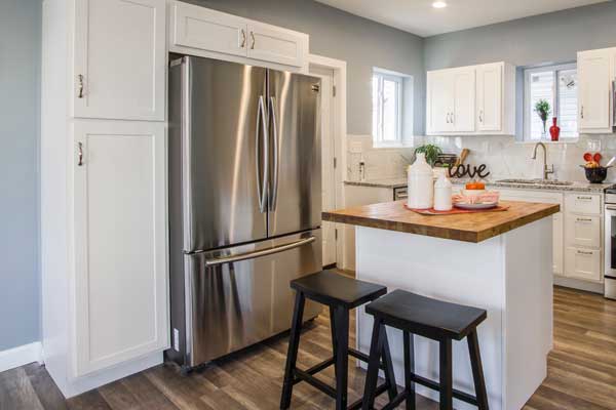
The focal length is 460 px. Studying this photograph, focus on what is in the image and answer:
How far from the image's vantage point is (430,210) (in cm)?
229

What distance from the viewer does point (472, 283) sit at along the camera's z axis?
2.10 meters

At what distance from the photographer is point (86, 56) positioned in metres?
2.25

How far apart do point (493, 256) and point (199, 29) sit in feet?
6.81

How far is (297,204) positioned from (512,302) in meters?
1.50

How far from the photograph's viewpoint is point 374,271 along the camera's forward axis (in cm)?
246

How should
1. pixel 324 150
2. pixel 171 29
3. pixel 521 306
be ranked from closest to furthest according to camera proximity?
pixel 521 306, pixel 171 29, pixel 324 150

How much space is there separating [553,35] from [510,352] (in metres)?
3.92

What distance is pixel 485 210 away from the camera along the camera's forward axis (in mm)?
2305

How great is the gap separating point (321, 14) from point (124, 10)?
2.46 m

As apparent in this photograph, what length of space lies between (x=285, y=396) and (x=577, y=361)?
5.82ft

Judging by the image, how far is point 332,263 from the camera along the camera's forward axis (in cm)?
485

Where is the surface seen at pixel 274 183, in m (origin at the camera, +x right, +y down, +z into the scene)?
(-0.21, -0.13, 2.92)

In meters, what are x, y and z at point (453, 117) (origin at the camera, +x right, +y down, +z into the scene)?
(1.66, -1.00, 5.23)

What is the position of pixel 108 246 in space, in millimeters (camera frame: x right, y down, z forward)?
(-1046, 218, 2398)

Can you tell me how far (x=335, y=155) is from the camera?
4734mm

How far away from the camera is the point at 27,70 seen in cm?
261

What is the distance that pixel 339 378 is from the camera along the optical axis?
1948mm

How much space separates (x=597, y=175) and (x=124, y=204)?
409cm

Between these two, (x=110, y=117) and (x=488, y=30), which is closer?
(x=110, y=117)

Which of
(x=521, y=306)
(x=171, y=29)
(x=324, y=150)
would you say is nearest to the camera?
(x=521, y=306)

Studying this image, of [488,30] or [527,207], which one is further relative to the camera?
[488,30]
